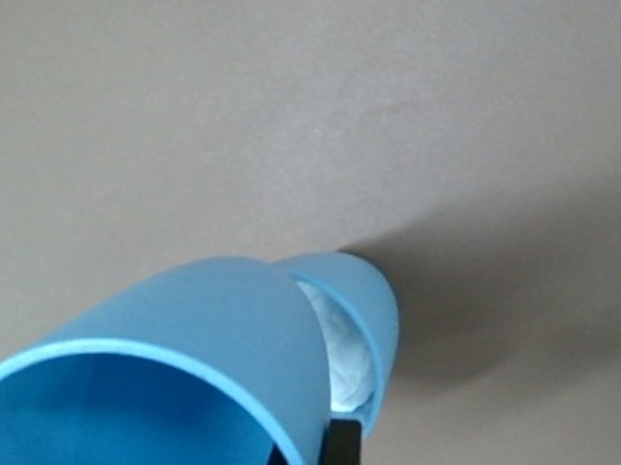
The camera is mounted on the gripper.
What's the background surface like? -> It is a plain, greyish-beige surface with a shadow on it.
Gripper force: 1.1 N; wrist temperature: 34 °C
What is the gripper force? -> The gripper force is 1.1 N.
Camera-wise, the spot at pixel (513, 6) or the spot at pixel (53, 322), which is closer? -> the spot at pixel (513, 6)
Under 400 mm from the camera, the held cup @ (135, 442)? -> yes
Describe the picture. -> Two blue cups are seen close up over a plain greyish surface, and the farther one has something white and crumpled inside.
Camera distance of the spot at pixel (436, 71)? Use millimetres. -> about 328 mm
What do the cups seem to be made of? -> They seem to be made of plastic.
Which is nearer to the camera, would you say: the spot at pixel (156, 218) or the spot at pixel (154, 398)? -> the spot at pixel (154, 398)
